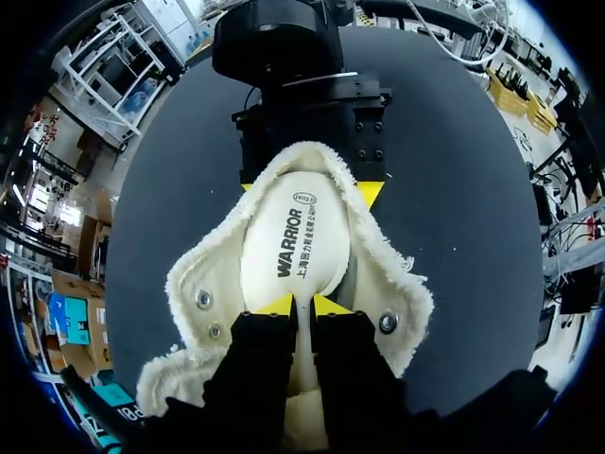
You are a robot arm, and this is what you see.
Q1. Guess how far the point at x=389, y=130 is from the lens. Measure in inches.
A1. 7.2

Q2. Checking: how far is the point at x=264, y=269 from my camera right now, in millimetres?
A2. 112

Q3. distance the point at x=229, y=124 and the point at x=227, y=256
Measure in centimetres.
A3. 21.1

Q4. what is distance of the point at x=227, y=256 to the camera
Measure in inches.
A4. 4.1

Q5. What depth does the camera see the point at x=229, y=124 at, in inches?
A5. 9.3

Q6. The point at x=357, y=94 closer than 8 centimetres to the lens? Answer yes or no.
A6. No

